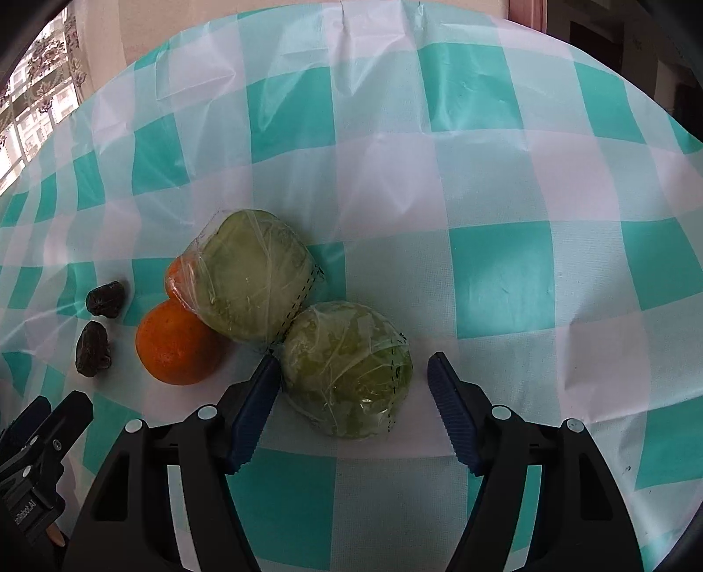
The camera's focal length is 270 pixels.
(1) Someone sees this photo directly on a screen. Which half, left or right, should they look at to find the part of the green-and-white checked plastic cloth near (477,183)?
Solution: Right.
(2) In a per-half count of items, which half's total, right or left, does the green-and-white checked plastic cloth near (477,183) add to?
Solution: Right.
